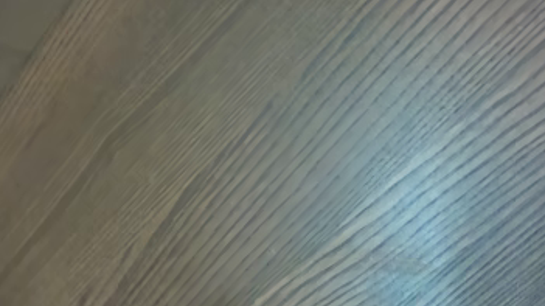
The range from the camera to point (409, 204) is 0.377 metres.
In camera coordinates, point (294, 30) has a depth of 0.434 metres.
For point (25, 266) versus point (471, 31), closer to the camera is point (471, 31).
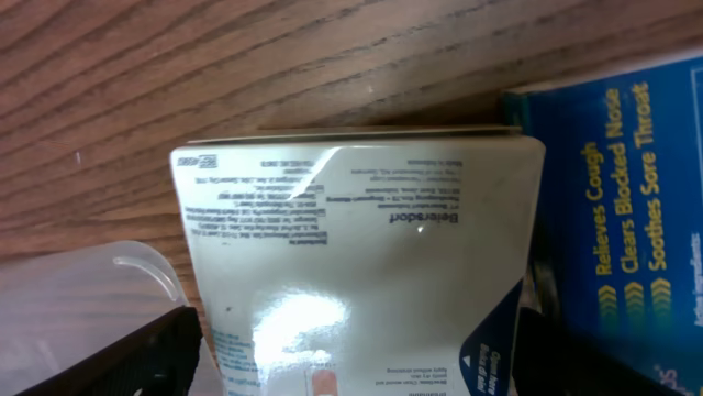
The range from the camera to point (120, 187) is 0.141 metres.
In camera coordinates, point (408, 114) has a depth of 0.108 metres.
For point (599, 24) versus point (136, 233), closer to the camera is point (599, 24).
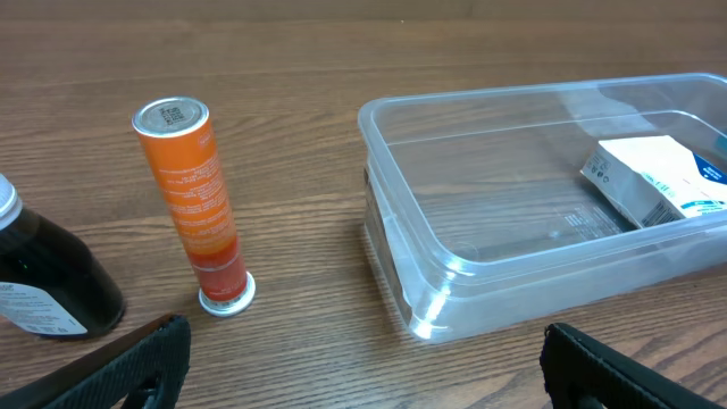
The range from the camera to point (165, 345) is 0.085 metres.
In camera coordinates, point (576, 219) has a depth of 0.313 metres.
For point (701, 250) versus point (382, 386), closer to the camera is point (382, 386).
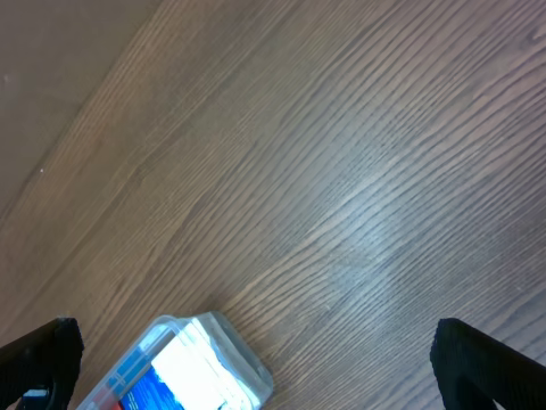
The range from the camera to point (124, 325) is 0.489 metres.
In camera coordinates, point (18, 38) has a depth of 0.410 metres.
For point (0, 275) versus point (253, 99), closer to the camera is point (253, 99).
